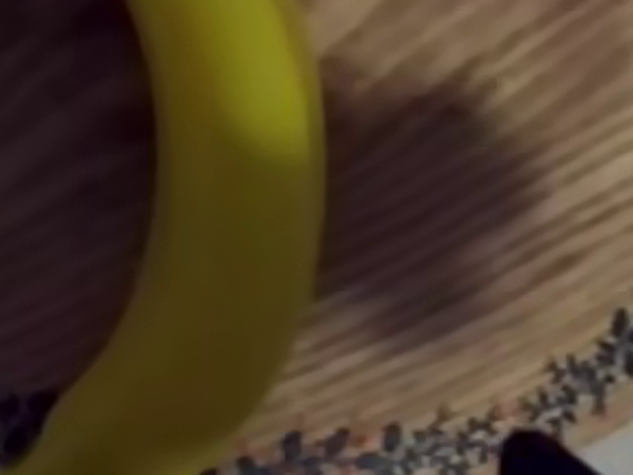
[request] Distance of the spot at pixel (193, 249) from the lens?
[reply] About 145 millimetres.
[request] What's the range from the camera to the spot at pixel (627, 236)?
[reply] About 189 millimetres.
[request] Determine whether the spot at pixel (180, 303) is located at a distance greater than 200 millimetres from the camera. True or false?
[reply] False.
